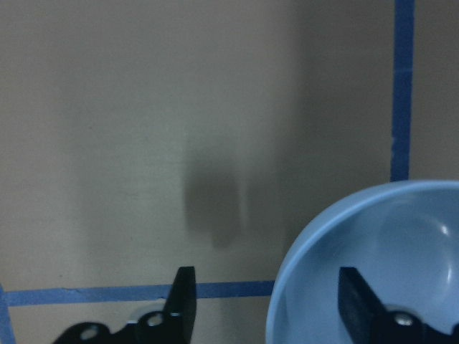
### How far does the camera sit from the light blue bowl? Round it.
roughly 18 cm

